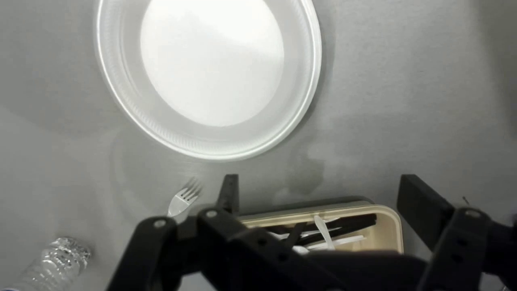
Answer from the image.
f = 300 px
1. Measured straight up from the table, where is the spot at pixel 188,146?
~20 millimetres
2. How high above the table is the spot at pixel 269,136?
~20 millimetres
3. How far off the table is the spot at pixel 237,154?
~22 millimetres
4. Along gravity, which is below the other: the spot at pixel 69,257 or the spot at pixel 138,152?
the spot at pixel 138,152
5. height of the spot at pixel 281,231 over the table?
~23 millimetres
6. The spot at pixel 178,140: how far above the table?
~18 millimetres
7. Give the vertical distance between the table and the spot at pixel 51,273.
~52 millimetres
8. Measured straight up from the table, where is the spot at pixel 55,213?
~0 millimetres
